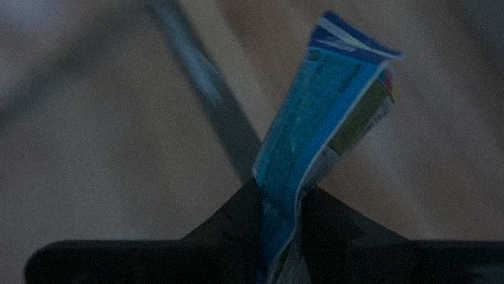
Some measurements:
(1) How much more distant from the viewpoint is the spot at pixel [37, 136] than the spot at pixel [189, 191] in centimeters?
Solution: 5.2 cm.
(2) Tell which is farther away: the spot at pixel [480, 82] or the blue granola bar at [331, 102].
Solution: The spot at pixel [480, 82].
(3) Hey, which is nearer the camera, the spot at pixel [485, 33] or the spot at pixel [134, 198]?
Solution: The spot at pixel [485, 33].
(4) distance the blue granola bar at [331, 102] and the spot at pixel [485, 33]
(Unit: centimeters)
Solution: 13.5 cm.
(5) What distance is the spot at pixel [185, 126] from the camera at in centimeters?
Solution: 18.7 cm.
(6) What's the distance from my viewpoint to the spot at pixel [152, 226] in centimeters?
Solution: 18.0 cm.
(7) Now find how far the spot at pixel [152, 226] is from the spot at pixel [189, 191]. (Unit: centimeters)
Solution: 3.8 cm.
